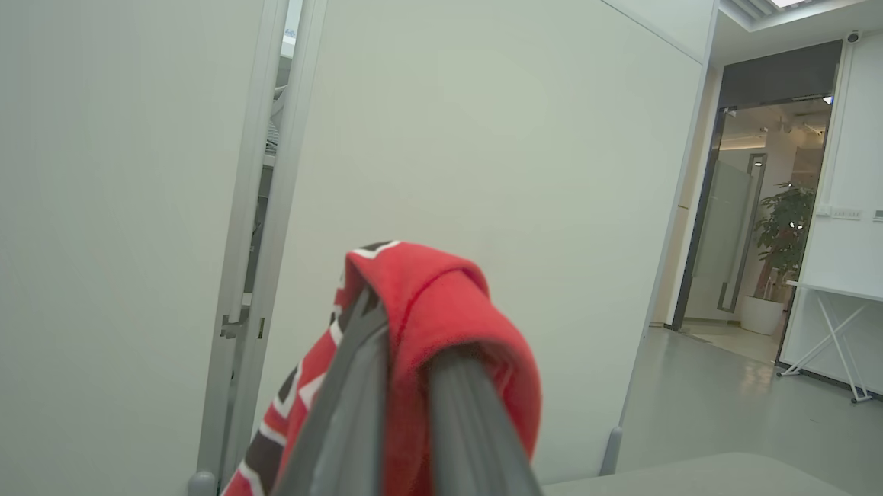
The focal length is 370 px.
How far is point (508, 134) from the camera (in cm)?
73.6
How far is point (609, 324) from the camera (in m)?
0.92
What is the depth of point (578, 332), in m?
0.88
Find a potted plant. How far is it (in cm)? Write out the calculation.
Pixel: (784, 237)
Edge pixels: (758, 332), (791, 183)
Span in the image = √((791 − 758)² + (332 − 183)²) = 153 px
Actual span ≈ 153.7 cm
Depth = focal length × actual span / span in the image = 370 × 153.7 / 153 = 371.7 cm
